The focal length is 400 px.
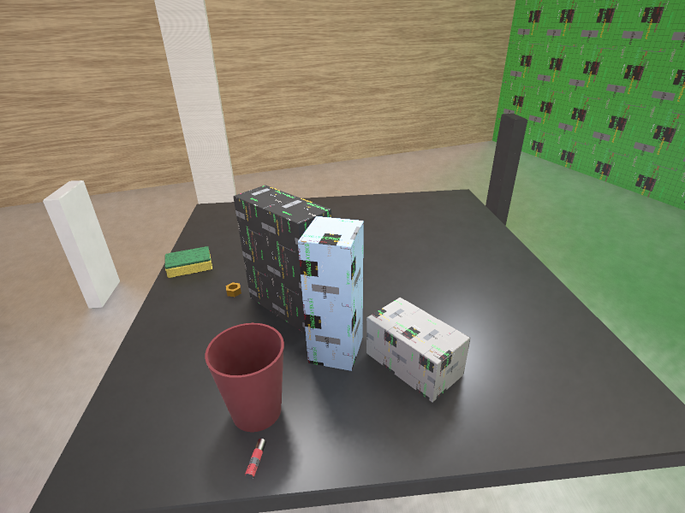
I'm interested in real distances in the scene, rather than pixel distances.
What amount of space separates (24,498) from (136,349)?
0.875 m

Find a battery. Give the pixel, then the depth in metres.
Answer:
(255,458), 0.460 metres

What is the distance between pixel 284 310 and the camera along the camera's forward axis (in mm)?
671

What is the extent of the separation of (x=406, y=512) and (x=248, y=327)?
32.82 inches

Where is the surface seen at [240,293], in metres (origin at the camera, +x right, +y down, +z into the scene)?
(-0.191, 0.070, 0.753)

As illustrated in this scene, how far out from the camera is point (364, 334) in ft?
2.137

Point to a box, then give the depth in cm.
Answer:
(275, 248), 61.4 cm

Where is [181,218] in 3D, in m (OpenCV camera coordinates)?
(-1.045, -0.248, 2.627)

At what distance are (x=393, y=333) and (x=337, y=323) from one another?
7.7 centimetres

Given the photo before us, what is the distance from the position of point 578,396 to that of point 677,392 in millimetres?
1182

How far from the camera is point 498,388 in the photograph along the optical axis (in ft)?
1.813

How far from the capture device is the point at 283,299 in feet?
2.159

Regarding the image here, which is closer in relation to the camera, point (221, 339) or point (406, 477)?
point (406, 477)

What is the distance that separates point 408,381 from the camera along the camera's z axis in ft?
1.834

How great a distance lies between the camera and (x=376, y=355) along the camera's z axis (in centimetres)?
59.6

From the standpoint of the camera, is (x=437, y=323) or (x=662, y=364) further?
(x=662, y=364)

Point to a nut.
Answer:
(233, 289)

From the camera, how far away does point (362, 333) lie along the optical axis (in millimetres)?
653

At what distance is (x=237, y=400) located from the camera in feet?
1.511
